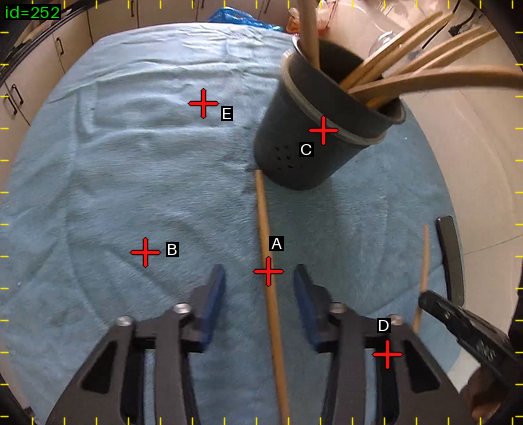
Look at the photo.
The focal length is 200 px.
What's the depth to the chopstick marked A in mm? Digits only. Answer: 135
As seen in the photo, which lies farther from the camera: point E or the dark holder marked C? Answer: point E
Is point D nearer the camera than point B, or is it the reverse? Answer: point D
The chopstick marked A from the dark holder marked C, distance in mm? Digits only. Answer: 96
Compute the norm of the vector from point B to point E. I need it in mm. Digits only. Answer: 149
